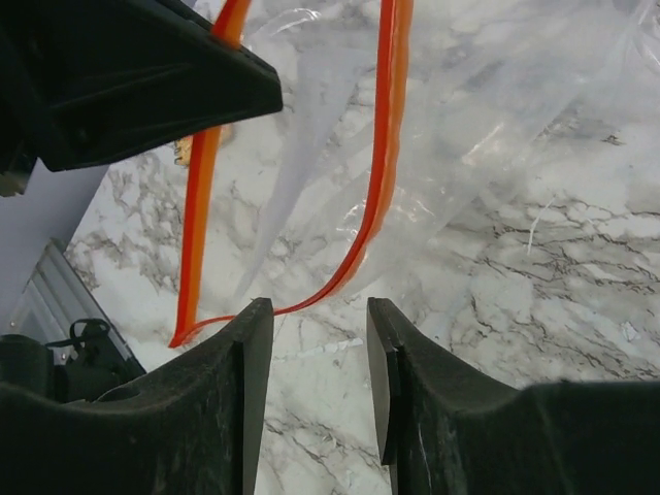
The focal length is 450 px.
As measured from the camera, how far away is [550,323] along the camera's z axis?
0.887ft

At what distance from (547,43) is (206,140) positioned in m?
0.263

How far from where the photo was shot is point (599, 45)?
29.2cm

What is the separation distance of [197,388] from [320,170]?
34.1cm

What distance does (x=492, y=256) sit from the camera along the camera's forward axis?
30.0 cm

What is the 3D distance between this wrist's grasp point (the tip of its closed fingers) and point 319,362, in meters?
0.219

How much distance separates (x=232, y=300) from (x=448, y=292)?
21.0 centimetres

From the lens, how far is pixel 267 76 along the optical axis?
167mm

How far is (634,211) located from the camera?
0.259m

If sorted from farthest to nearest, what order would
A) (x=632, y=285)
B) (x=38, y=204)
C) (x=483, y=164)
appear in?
(x=38, y=204) → (x=483, y=164) → (x=632, y=285)

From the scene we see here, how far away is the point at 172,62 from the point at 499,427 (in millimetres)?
153

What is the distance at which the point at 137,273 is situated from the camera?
1.708 feet

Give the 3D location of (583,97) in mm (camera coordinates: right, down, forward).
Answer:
(168, -100, 291)

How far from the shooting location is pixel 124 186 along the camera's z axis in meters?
0.584

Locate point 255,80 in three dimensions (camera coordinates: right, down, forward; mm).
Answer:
(-27, -61, 165)

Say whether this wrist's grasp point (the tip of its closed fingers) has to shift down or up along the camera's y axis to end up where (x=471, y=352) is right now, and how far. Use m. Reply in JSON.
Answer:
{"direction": "down", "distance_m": 0.050}

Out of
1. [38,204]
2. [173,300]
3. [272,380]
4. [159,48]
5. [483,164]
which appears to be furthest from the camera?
[38,204]

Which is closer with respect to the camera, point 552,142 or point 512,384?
point 512,384

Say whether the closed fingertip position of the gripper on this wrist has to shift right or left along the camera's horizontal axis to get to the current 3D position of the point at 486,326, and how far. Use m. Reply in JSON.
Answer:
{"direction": "right", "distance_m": 0.106}

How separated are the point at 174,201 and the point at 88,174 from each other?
0.226 metres

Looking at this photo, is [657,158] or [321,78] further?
[321,78]

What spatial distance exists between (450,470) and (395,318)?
6.4 centimetres

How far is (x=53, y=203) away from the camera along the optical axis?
0.638 meters

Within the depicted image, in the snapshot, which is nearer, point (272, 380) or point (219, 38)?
point (219, 38)

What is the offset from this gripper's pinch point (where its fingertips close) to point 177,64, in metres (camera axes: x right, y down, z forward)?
(-0.049, -0.082, 0.004)

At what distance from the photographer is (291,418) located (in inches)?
14.08

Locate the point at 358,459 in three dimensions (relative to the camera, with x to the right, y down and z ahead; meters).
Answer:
(0.020, 0.152, 0.318)
